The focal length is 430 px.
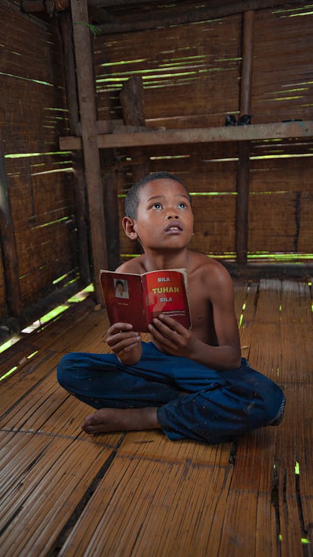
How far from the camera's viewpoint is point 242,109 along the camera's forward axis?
13.3 feet

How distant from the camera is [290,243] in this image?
172 inches

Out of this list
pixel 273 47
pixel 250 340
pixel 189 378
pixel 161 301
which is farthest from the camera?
pixel 273 47

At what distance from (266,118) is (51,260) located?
2.41 metres

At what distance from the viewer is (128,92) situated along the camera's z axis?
11.9 feet

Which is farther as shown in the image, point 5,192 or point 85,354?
point 5,192

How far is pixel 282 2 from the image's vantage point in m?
3.74

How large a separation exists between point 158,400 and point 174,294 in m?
0.67

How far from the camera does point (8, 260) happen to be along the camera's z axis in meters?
3.12

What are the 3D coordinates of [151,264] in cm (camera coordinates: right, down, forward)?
(-2, -7, 199)

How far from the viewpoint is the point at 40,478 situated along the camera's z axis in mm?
1631

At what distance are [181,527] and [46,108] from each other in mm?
3432

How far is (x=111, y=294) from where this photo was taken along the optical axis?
1.60 m

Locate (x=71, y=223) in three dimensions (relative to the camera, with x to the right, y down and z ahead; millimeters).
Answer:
(-833, -541, 4227)

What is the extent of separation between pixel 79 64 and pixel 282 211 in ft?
7.66

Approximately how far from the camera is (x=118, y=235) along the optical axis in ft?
14.3

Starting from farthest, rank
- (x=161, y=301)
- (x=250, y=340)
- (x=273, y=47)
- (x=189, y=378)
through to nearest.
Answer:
(x=273, y=47) > (x=250, y=340) > (x=189, y=378) > (x=161, y=301)

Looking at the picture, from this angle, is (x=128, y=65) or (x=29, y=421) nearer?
(x=29, y=421)

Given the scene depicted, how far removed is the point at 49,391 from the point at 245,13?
11.8 ft

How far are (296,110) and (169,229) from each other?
288cm

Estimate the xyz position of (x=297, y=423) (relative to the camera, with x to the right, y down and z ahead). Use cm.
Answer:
(63, 65, 193)

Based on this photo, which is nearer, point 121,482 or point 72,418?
point 121,482

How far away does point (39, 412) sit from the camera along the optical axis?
211 cm
